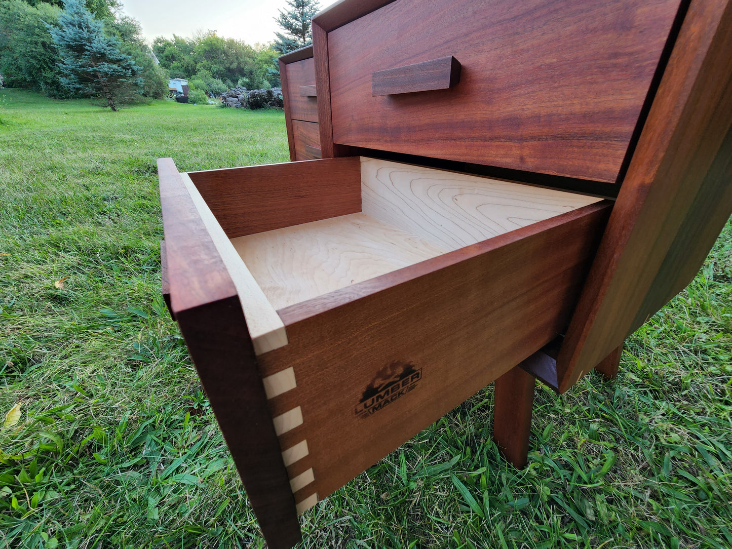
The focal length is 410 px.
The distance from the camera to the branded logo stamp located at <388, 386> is 0.332 meters.
